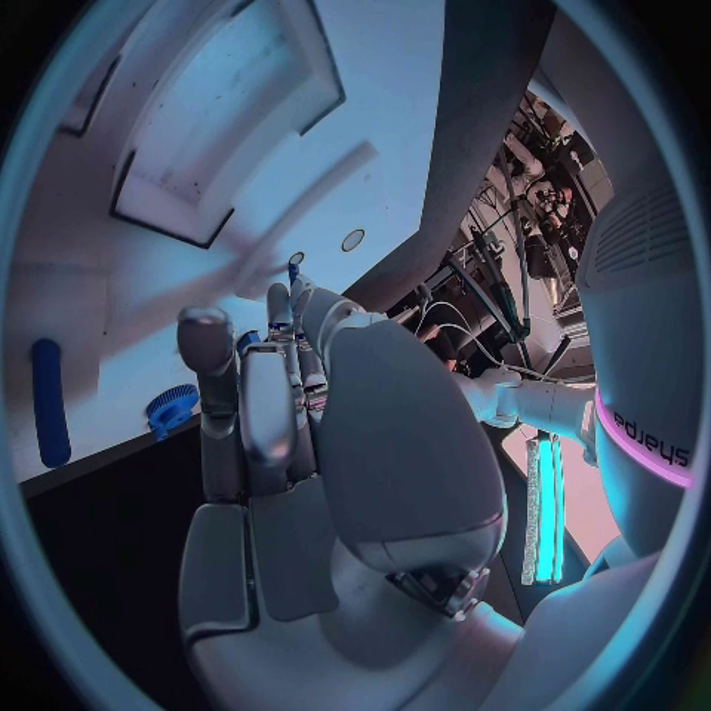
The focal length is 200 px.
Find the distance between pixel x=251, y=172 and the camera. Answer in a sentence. The depth of pixel x=251, y=172 is 54 millimeters.
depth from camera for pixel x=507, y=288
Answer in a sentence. The estimated depth of pixel x=507, y=288 from the camera is 528 millimeters.
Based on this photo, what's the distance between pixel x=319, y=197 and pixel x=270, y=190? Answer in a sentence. Pixel x=270, y=190 lies at a distance from pixel x=319, y=197 of about 30 millimeters.
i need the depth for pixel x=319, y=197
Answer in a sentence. The distance between the lens and pixel x=319, y=197 is 97 millimeters.
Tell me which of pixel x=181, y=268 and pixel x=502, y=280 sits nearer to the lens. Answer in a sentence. Pixel x=181, y=268 and pixel x=502, y=280 differ in depth, and the closer of them is pixel x=181, y=268.
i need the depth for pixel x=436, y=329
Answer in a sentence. The range from the camera to pixel x=436, y=329 is 1462 millimeters.
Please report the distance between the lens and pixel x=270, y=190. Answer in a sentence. From where the picture was taken, pixel x=270, y=190 is about 77 millimeters away.
